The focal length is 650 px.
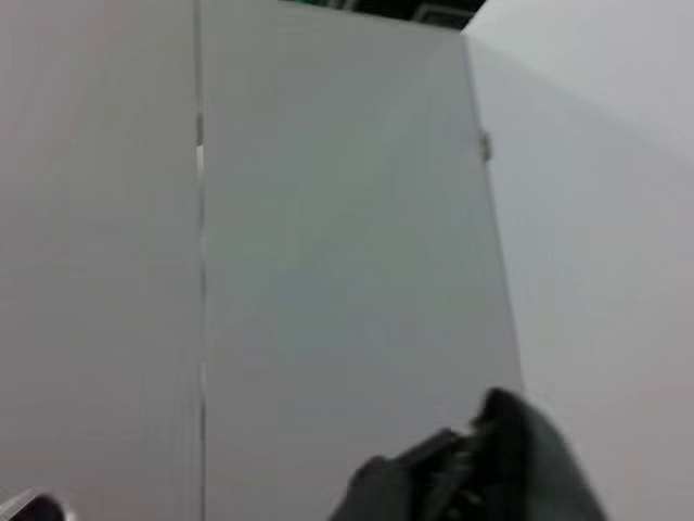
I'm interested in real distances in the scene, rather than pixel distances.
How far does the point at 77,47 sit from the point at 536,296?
641mm

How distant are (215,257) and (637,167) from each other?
483 mm

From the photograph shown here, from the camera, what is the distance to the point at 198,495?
0.703 m

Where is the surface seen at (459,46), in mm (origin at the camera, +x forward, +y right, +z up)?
(973, 154, 318)

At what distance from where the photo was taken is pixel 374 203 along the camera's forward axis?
2.815 feet

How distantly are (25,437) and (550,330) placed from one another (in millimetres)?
592

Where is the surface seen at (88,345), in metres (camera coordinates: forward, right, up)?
(0.735, -0.295, -0.093)

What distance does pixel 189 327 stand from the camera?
2.506 ft

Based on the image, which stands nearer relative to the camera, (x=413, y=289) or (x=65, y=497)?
(x=65, y=497)

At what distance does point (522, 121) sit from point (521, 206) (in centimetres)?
11.2

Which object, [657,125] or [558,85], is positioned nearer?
[657,125]

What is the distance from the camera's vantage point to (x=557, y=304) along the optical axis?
0.778 metres

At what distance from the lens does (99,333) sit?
2.433ft

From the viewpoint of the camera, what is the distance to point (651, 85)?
2.207 feet

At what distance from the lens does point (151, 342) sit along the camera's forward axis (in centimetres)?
75.0

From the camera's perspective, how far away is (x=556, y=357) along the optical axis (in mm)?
774

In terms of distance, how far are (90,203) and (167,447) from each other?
29.3 cm

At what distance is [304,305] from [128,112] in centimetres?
31.7

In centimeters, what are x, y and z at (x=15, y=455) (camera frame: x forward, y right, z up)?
(68.1, -34.8, -19.8)

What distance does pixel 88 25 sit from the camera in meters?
0.824
